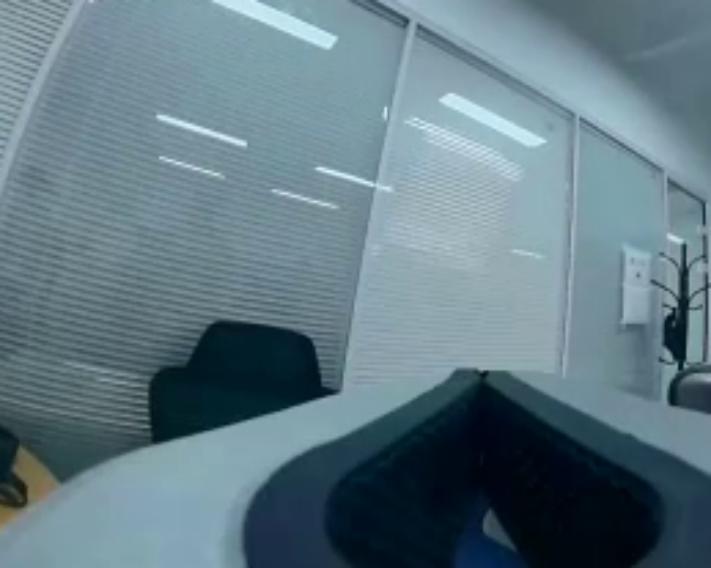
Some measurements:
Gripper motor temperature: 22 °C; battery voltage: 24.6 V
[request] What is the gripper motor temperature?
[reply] 22 °C
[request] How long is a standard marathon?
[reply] About 42.2 kilometres
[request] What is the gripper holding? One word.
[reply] Nothing
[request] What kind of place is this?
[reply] An office with glass partitions
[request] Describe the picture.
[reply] A gripper is in front of a pale surface in a room with glass partitions, blinds, a dark chair and a coat rack.
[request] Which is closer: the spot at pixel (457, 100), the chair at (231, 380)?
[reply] The chair at (231, 380).
